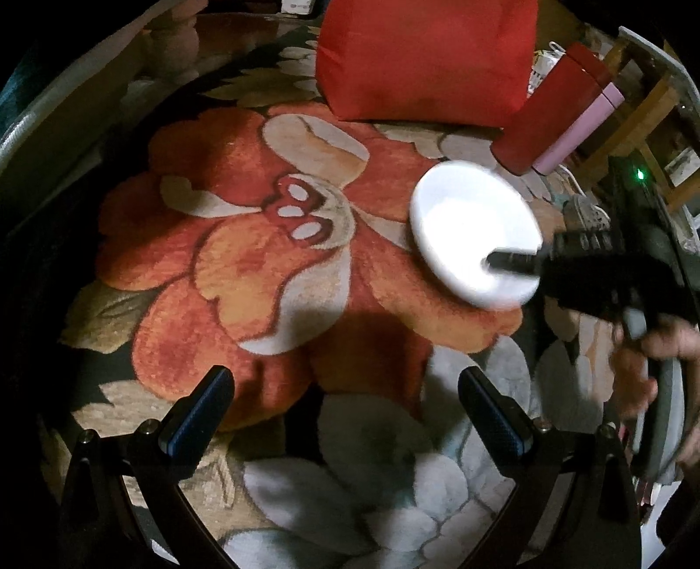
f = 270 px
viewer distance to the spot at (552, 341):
220mm
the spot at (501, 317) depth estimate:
211mm
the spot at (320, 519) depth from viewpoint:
129mm
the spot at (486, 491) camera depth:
156mm
